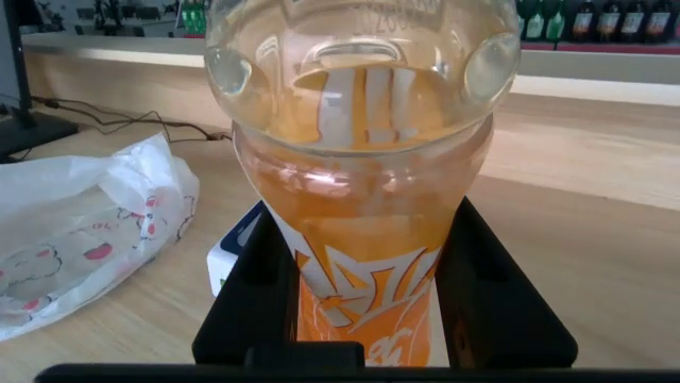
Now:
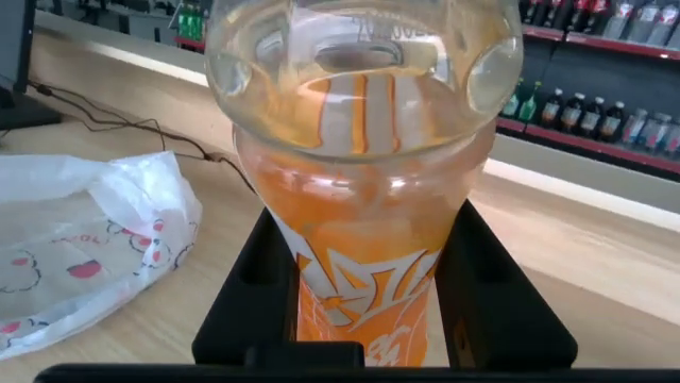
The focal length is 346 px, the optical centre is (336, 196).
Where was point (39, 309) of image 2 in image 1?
[57, 288]
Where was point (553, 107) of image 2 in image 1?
[585, 18]
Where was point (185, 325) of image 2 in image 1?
[184, 286]
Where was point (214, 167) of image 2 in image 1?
[215, 145]
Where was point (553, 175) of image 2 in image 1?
[544, 75]
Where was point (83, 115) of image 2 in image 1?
[92, 121]
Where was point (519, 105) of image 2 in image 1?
[544, 24]
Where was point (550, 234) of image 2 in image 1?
[561, 145]
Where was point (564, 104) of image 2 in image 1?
[598, 11]
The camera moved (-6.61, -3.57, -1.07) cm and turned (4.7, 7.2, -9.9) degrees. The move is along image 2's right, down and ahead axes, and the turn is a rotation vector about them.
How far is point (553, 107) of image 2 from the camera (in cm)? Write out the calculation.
Same point in image 1: (585, 18)
Lens distortion: too large to triangulate
Depth by eye ~ 147.0 cm
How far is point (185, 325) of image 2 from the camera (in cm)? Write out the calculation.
Same point in image 1: (184, 286)
Lens distortion: small
With the camera's turn undone = (184, 286) rotated by (-4.7, -7.2, 9.9) degrees = (107, 290)
Shift in x = 107 - 185 = -78 px
Pixels from centre = 107 - 336 = -229 px
Depth = (focal length * move right - pixels from centre * move ahead) / shift = (346 * (-6.61) - (-229) * (-1.07)) / (-78) = (-2287.06 - 245.03) / (-78) = -2532.09 / (-78) = 32.5 cm
